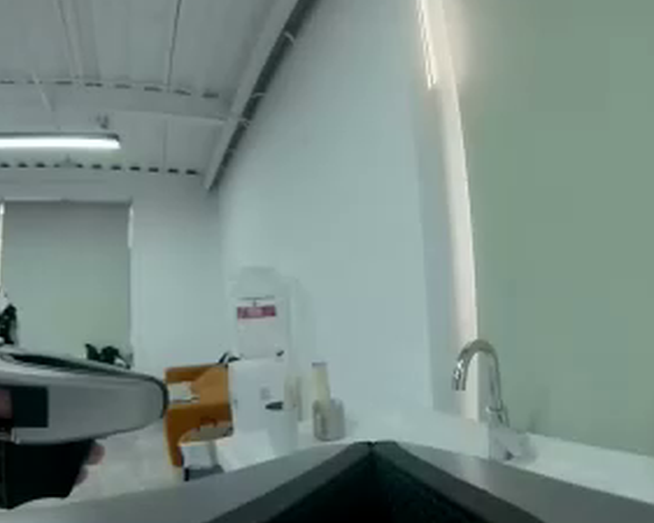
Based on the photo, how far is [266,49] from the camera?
1.950m

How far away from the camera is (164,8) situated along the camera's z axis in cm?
177.2

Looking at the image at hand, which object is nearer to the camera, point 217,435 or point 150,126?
point 217,435

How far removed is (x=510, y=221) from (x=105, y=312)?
4.444 meters

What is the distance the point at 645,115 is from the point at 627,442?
67.0cm

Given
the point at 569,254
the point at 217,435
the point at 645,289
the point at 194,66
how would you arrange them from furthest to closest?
the point at 194,66, the point at 217,435, the point at 569,254, the point at 645,289

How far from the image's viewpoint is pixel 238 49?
7.283ft

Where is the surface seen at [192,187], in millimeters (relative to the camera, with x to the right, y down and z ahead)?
(-1724, -937, 4392)

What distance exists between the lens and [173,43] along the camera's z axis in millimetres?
2088

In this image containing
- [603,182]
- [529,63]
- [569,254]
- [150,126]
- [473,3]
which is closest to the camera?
[603,182]

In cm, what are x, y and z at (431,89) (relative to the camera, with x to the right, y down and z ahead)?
(31.0, -53.6, 98.9)

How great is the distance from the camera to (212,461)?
1.701 meters

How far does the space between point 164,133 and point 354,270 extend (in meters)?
3.006

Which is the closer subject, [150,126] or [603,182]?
[603,182]

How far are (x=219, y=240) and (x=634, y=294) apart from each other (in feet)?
13.929

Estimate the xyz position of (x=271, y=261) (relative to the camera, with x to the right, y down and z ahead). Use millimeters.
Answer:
(-341, 0, 2155)

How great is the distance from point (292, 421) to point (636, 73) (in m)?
1.067

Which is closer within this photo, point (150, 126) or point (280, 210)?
point (280, 210)

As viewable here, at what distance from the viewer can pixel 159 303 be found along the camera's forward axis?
159.64 inches

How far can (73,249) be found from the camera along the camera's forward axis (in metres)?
3.869

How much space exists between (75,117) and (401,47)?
3142 millimetres

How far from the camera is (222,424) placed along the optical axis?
207.3 centimetres

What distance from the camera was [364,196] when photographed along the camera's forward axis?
3.843 feet
